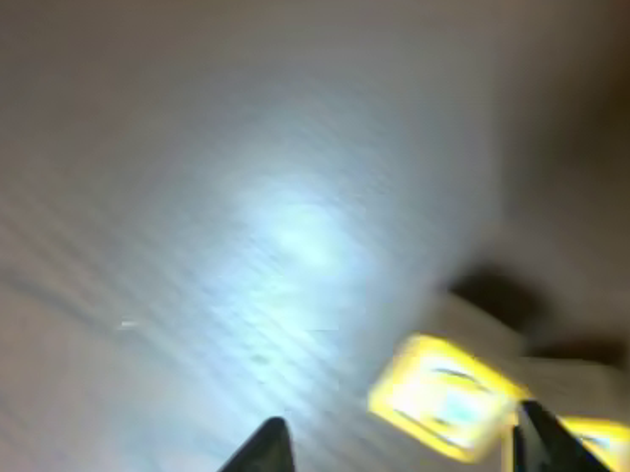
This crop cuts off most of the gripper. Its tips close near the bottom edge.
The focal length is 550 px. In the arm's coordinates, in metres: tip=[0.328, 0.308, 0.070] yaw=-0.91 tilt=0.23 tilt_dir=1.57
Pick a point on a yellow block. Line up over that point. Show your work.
Yellow block: at (439, 393)
Where the gripper would land: (423, 333)
Offset right in the picture ≈ 0.005 m
Offset up in the picture ≈ -0.016 m
Picture right, in the arm's axes = (cos(yaw), sin(yaw)) = (cos(-0.91), sin(-0.91)) = (0.614, -0.790)
Picture up, in the arm's axes = (-sin(yaw), cos(yaw)) = (0.790, 0.614)
Move = offset right × picture right + offset up × picture up = 0.005 × (0.614, -0.790) + (-0.016) × (0.790, 0.614) = (-0.010, -0.014) m
Target = tip + move = (0.328, 0.308) + (-0.010, -0.014) = (0.318, 0.294) m
Length of the move = √((-0.010)² + (-0.014)²) = 0.017 m
Already lined up (within 0.02 m)? 0.017 < 0.02, so yes
